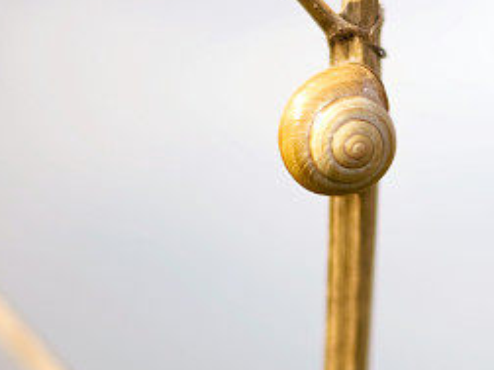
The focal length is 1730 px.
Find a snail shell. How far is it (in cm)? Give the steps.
Pixel: (338, 132)
Edges: (326, 192), (351, 63)
Size in pixels = sqrt((351 - 326)^2 + (192 - 63)^2) = 131 px
True size ≈ 1.8 cm
Depth = focal length * true size / size in pixels = 1730 * 1.8 / 131 = 23.8 cm
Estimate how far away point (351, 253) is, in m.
0.250
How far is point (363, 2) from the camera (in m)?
0.242
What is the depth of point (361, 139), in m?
0.241
